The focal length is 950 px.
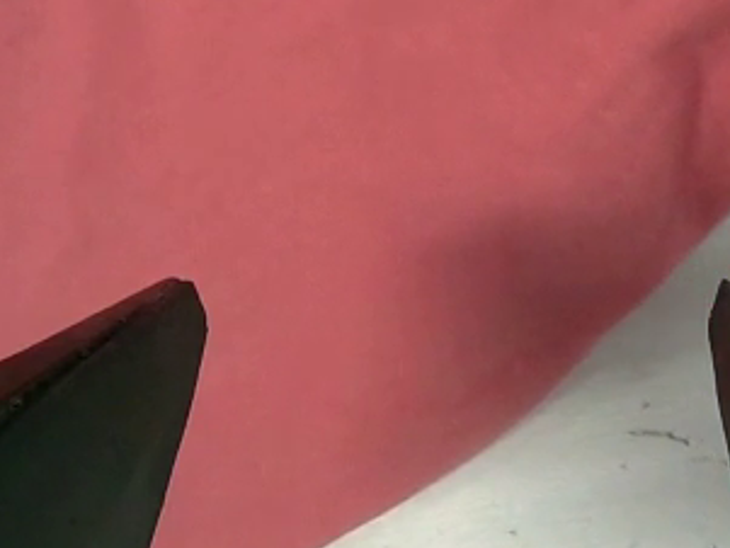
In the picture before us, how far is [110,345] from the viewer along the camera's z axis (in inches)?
4.79

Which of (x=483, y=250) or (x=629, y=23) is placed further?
(x=483, y=250)

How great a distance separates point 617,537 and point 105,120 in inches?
7.05

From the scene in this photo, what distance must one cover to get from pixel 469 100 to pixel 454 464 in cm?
10.0

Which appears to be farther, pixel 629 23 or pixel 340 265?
pixel 340 265

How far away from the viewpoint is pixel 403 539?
27.8 centimetres

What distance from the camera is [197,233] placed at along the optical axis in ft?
0.884

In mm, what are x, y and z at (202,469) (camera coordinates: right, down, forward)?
(-47, 57, 295)

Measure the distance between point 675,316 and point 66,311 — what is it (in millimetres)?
175

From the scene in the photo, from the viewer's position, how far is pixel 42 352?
117 mm

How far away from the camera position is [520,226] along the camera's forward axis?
0.236m

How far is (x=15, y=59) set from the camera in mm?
273

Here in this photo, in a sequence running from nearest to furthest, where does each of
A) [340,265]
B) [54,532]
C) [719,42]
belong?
[54,532] → [719,42] → [340,265]

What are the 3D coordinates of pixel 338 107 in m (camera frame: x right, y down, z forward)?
(-0.006, -0.043, 0.243)

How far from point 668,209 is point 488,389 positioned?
2.70 inches

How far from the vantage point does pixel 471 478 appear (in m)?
0.264

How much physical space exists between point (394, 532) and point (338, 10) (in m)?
0.146

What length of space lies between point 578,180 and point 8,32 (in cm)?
16.2

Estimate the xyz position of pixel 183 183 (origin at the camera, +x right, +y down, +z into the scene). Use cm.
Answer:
(-4.9, -2.5, 26.6)

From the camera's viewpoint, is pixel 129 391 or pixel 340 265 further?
pixel 340 265

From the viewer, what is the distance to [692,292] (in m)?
0.226

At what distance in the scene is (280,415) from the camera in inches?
10.99

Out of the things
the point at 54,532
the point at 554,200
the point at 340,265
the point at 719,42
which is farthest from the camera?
the point at 340,265
